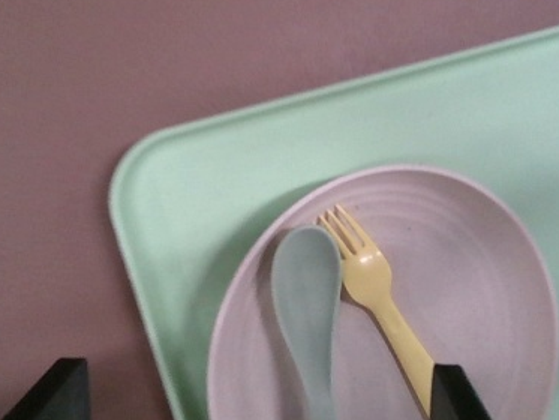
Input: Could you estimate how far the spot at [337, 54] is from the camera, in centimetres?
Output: 29.5 cm.
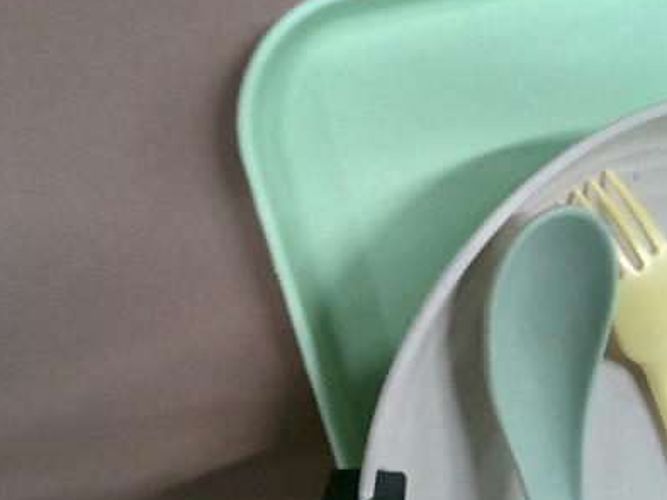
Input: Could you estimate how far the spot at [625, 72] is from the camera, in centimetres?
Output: 18.4 cm.
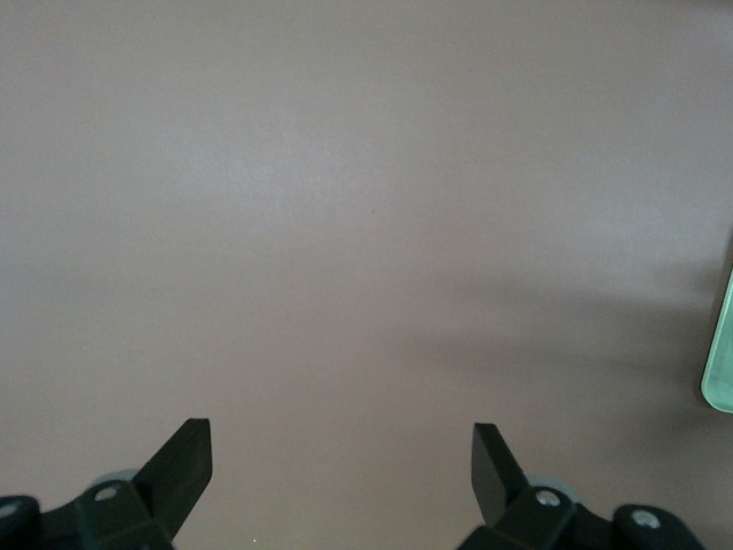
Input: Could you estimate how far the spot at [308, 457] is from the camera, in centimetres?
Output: 63.0 cm.
